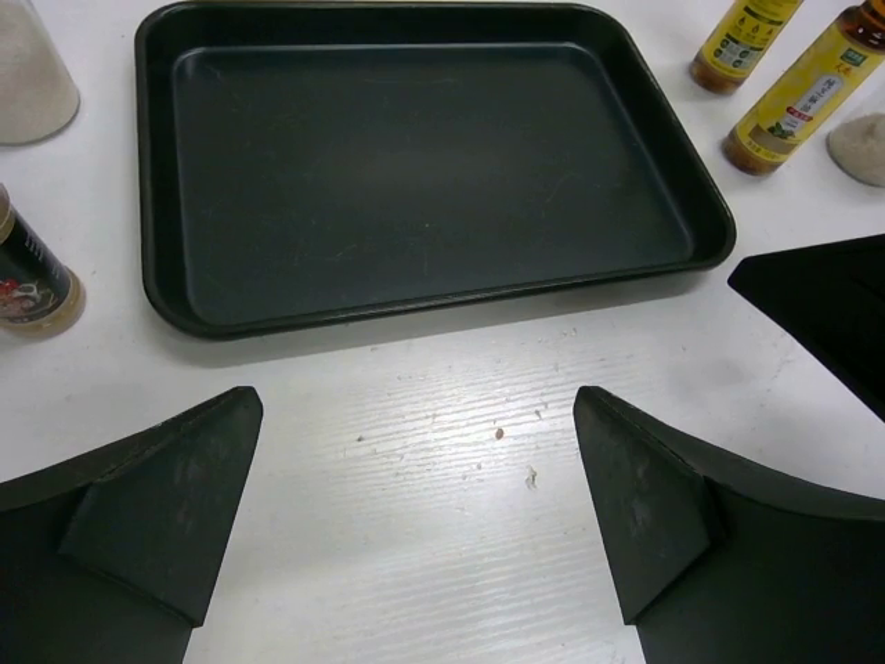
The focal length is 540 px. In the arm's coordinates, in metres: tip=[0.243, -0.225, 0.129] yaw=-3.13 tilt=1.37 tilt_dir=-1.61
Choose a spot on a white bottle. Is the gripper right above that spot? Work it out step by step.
White bottle: at (38, 90)
Where the gripper would land: (372, 491)
Offset right in the image ≈ -0.191 m
Offset up in the image ≈ 0.196 m
Image right, in the arm's axes = (cos(yaw), sin(yaw)) = (cos(-3.13), sin(-3.13)) = (-1.000, -0.012)
Image up, in the arm's axes = (-sin(yaw), cos(yaw)) = (0.012, -1.000)
Move = offset right * image right + offset up * image up = -0.191 * (-1.000, -0.012) + 0.196 * (0.012, -1.000) = (0.193, -0.194) m
Goal = tip + move = (0.243, -0.225) + (0.193, -0.194) = (0.436, -0.419) m
Length of the move = sqrt(0.193^2 + (-0.194)^2) = 0.274 m
Lined up (within 0.02 m)? 0.274 >= 0.02, so no
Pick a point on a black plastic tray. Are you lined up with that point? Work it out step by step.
Black plastic tray: at (351, 162)
Where the gripper would land: (372, 491)
Offset right in the image ≈ -0.023 m
Offset up in the image ≈ 0.198 m
Image right, in the arm's axes = (cos(yaw), sin(yaw)) = (cos(-3.13), sin(-3.13)) = (-1.000, -0.012)
Image up, in the arm's axes = (-sin(yaw), cos(yaw)) = (0.012, -1.000)
Move = offset right * image right + offset up * image up = -0.023 * (-1.000, -0.012) + 0.198 * (0.012, -1.000) = (0.025, -0.198) m
Goal = tip + move = (0.243, -0.225) + (0.025, -0.198) = (0.268, -0.423) m
Length of the move = sqrt(0.025^2 + (-0.198)^2) = 0.200 m
Lined up (within 0.02 m)? 0.200 >= 0.02, so no
